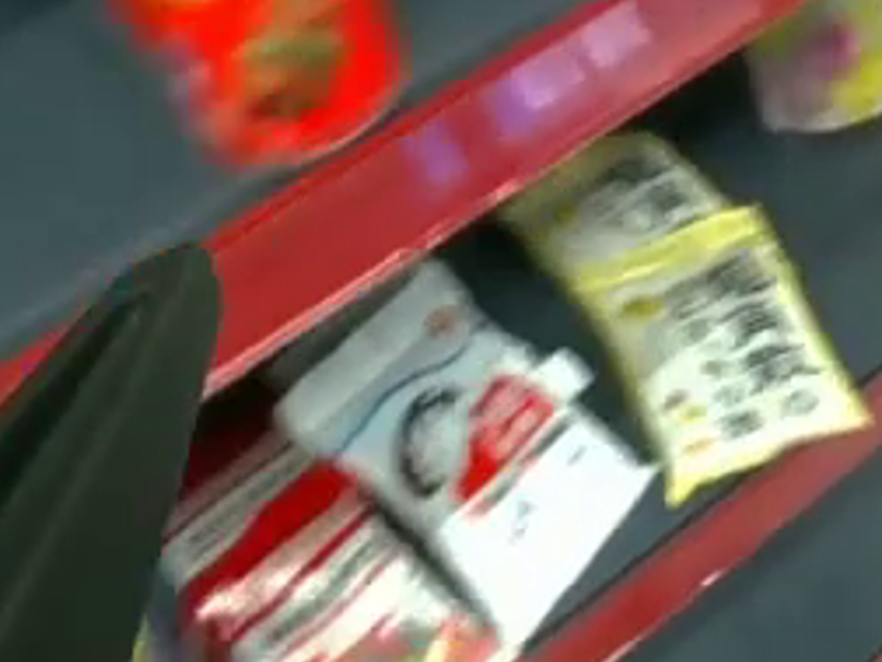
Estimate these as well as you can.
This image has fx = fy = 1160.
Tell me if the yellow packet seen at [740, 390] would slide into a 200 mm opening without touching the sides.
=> Yes
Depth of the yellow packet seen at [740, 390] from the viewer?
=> 737 mm
